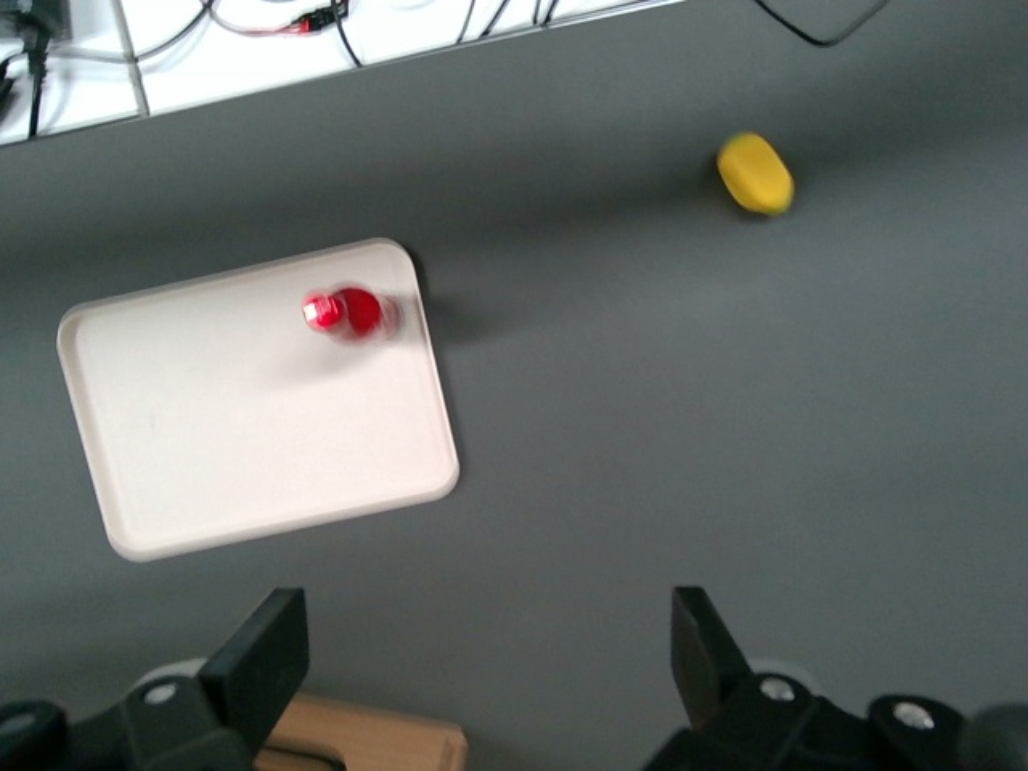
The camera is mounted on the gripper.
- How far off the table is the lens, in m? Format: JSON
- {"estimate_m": 0.641}
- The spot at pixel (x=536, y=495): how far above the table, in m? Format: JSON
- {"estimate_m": 0.000}
